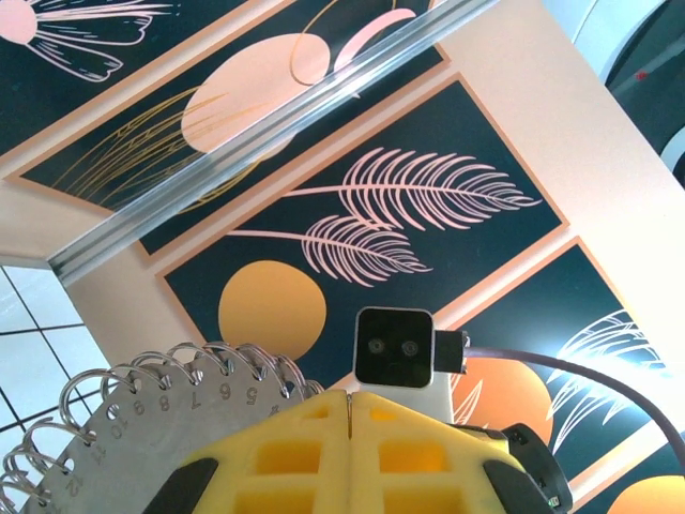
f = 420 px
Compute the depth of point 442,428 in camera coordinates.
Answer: about 7.3 centimeters
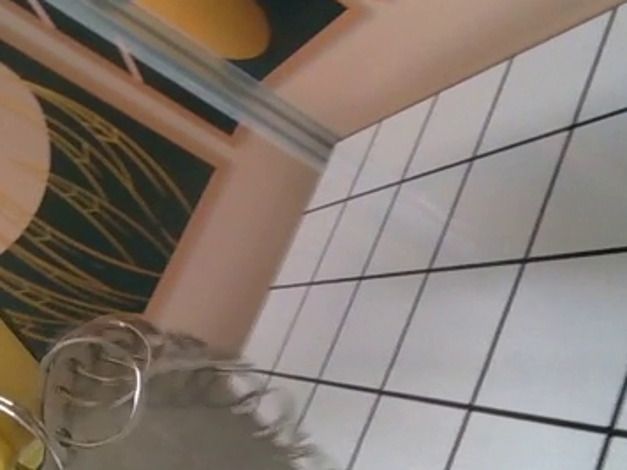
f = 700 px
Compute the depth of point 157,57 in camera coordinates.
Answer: about 83.0 centimeters
